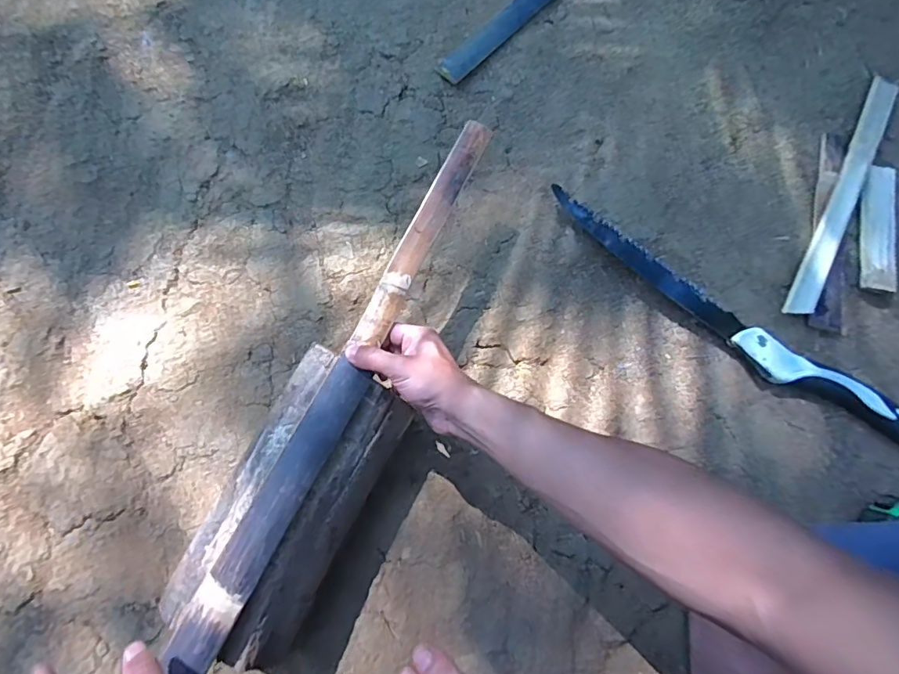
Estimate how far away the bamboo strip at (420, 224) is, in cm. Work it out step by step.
Opposite edges: (480, 123), (362, 346)
True span ~ 27.2 cm
Span in the image = sqrt((480 - 362)**2 + (346 - 123)**2) = 252 px
Focal length ~ 500 px
Depth = focal length * true span / span in the image = 500 * 27.2 / 252 = 54.0 cm
